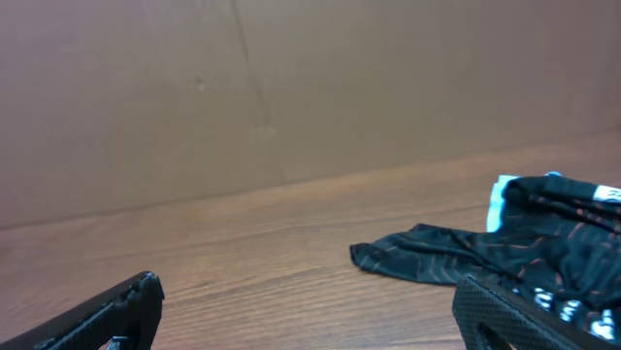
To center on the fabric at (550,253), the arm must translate right.
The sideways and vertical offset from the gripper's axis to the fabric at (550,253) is 26 centimetres right and 14 centimetres down.
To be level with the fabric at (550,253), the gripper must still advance 20 centimetres.
